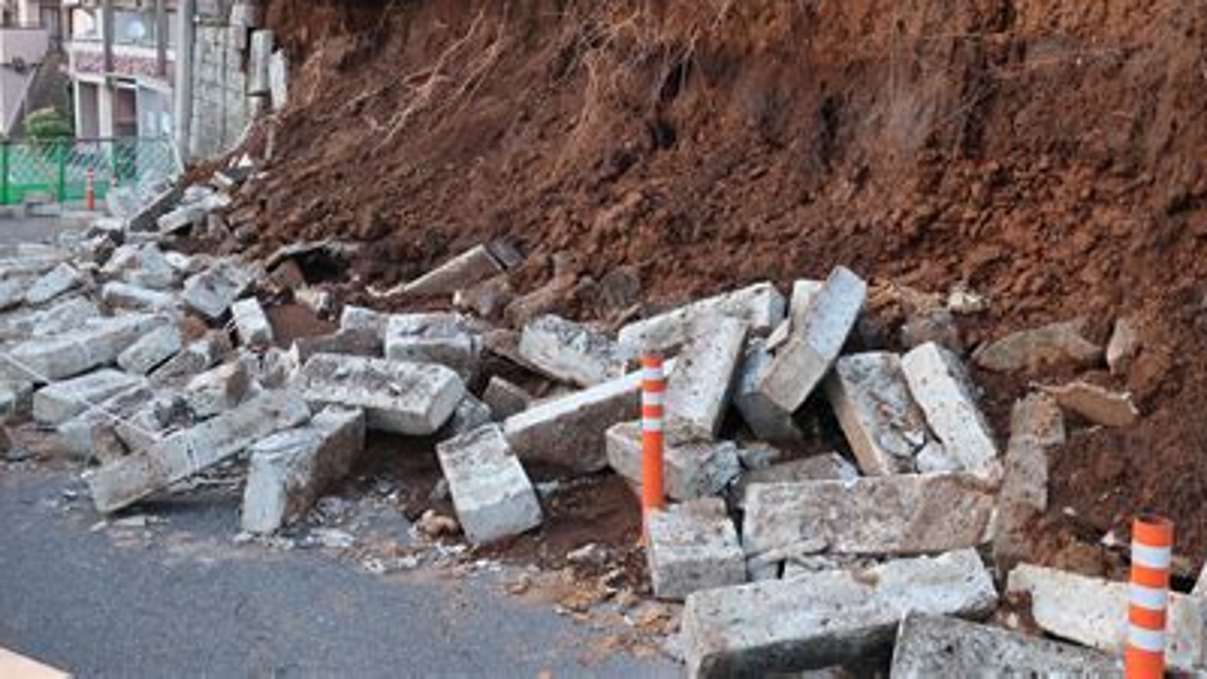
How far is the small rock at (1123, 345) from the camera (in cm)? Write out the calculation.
Endpoints: (1133, 317), (1112, 373)
Real span ≈ 29.3 cm
Span in pixels = sqrt((1133 - 1112)^2 + (373 - 317)^2) = 60 px
Focal length ≈ 1180 px
Distance from the camera = focal length * real span / span in pixels = 1180 * 29.3 / 60 = 576.2 cm
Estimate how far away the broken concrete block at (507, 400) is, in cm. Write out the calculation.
Endpoints: (487, 382), (530, 405)
Real span ≈ 30.3 cm
Span in pixels = sqrt((530 - 487)^2 + (405 - 382)^2) = 49 px
Distance from the camera = focal length * real span / span in pixels = 1180 * 30.3 / 49 = 729.7 cm
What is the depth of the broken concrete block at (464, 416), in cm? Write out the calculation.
Endpoints: (442, 433), (492, 413)
Real span ≈ 32.1 cm
Span in pixels = sqrt((492 - 442)^2 + (433 - 413)^2) = 54 px
Distance from the camera = focal length * real span / span in pixels = 1180 * 32.1 / 54 = 701.4 cm
